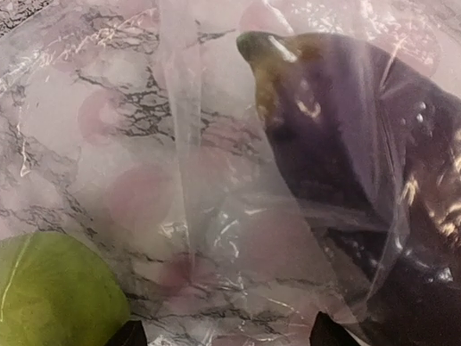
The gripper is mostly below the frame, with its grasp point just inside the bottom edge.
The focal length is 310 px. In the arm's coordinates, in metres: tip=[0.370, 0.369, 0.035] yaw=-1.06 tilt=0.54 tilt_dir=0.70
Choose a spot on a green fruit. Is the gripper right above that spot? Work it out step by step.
Green fruit: pixel (36, 302)
Going straight down, the gripper lands at: (234, 310)
Offset right in the image: about -0.050 m
Offset up in the image: about 0.015 m
Image right, in the arm's axes = (cos(yaw), sin(yaw)) = (cos(-1.06), sin(-1.06)) = (0.489, -0.872)
Image up, in the arm's axes = (-sin(yaw), cos(yaw)) = (0.872, 0.489)
Move = offset right * image right + offset up * image up = -0.050 * (0.489, -0.872) + 0.015 * (0.872, 0.489) = (-0.011, 0.051) m
Goal = tip + move = (0.370, 0.369) + (-0.011, 0.051) = (0.359, 0.420) m
Distance to move = sqrt((-0.011)^2 + 0.051^2) = 0.052 m
Lined up (within 0.02 m)? 0.052 >= 0.02, so no
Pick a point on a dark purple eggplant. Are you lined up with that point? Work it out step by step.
Dark purple eggplant: pixel (368, 139)
Going straight down, the gripper lands at: (234, 310)
Offset right in the image: about 0.052 m
Offset up in the image: about 0.066 m
Image right, in the arm's axes = (cos(yaw), sin(yaw)) = (cos(-1.06), sin(-1.06)) = (0.489, -0.872)
Image up, in the arm's axes = (-sin(yaw), cos(yaw)) = (0.872, 0.489)
Move = offset right * image right + offset up * image up = 0.052 * (0.489, -0.872) + 0.066 * (0.872, 0.489) = (0.083, -0.013) m
Goal = tip + move = (0.370, 0.369) + (0.083, -0.013) = (0.453, 0.356) m
Distance to move = sqrt(0.083^2 + (-0.013)^2) = 0.084 m
Lined up (within 0.02 m)? 0.084 >= 0.02, so no
